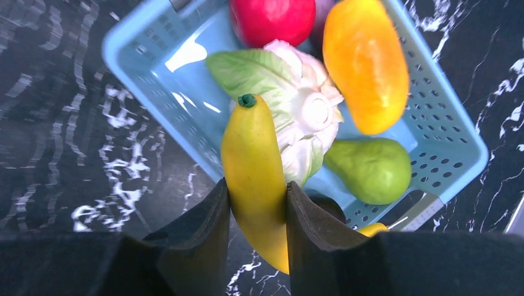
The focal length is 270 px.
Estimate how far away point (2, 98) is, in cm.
25.9
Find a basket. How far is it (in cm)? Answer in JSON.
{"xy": [185, 61], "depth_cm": 27.6}
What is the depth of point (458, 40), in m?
0.321
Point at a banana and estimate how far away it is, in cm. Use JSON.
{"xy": [254, 154], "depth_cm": 11.0}
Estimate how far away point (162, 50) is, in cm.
25.3
